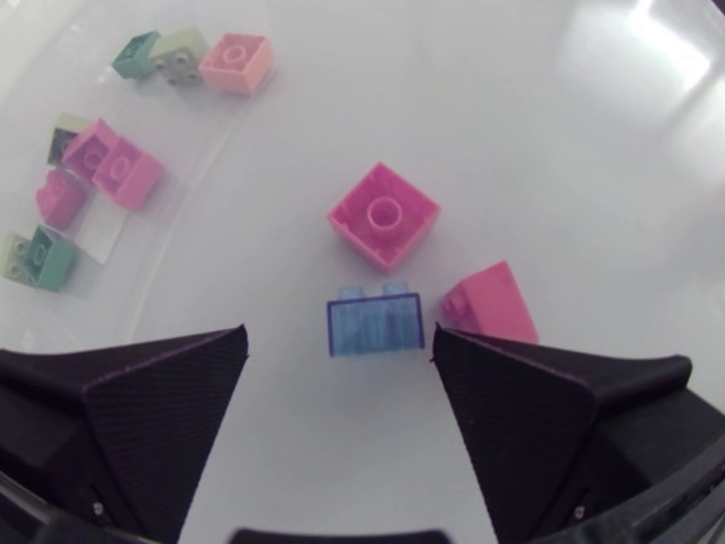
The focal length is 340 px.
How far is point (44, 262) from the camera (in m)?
0.15
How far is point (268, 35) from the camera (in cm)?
19.6
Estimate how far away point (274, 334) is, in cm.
14.3
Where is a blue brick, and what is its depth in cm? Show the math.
Location: (376, 324)
Edges: (329, 323), (422, 314)
Apparent size = √((422 - 329)² + (323 - 314)²) = 93 px
Real size ≈ 3.1 cm
Depth = focal length × real size / apparent size = 340 × 3.1 / 93 = 11.3 cm
